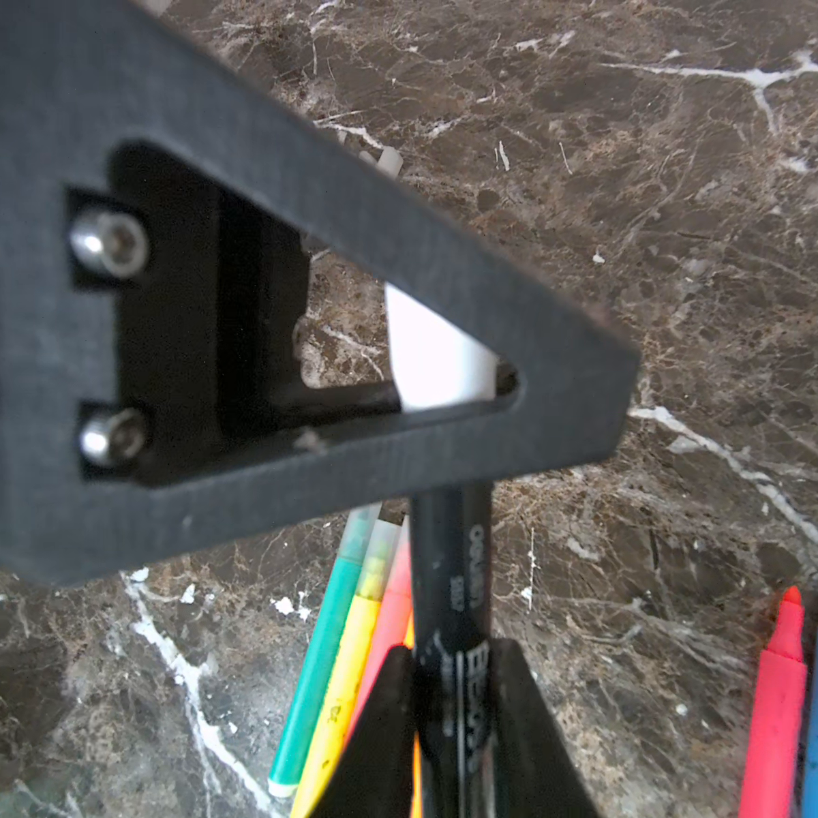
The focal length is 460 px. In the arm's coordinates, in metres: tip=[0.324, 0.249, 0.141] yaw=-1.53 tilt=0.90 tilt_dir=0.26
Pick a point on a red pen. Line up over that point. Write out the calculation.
Red pen: at (779, 688)
Going straight down, the gripper lands at: (455, 668)
Gap right in the image: about 0.095 m
Gap up in the image: about -0.013 m
Image right, in the arm's axes = (cos(yaw), sin(yaw)) = (cos(-1.53), sin(-1.53)) = (0.041, -0.999)
Image up, in the arm's axes = (-sin(yaw), cos(yaw)) = (0.999, 0.041)
Move = gap right * image right + gap up * image up = 0.095 * (0.041, -0.999) + (-0.013) * (0.999, 0.041) = (-0.009, -0.095) m
Goal = tip + move = (0.324, 0.249) + (-0.009, -0.095) = (0.315, 0.154) m
Length of the move = sqrt((-0.009)^2 + (-0.095)^2) = 0.095 m
Already lined up (within 0.02 m)? 0.095 >= 0.02, so no
